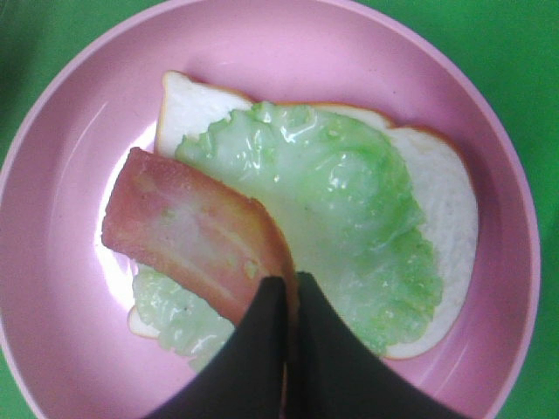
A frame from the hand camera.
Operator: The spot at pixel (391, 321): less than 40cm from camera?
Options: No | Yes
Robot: Yes
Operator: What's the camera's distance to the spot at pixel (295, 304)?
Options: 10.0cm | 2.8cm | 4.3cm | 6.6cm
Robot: 10.0cm
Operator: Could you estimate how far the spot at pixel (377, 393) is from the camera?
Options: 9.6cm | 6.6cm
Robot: 6.6cm
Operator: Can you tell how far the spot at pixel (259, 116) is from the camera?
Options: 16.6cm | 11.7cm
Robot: 16.6cm
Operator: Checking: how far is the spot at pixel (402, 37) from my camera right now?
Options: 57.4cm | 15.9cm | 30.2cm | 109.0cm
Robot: 15.9cm
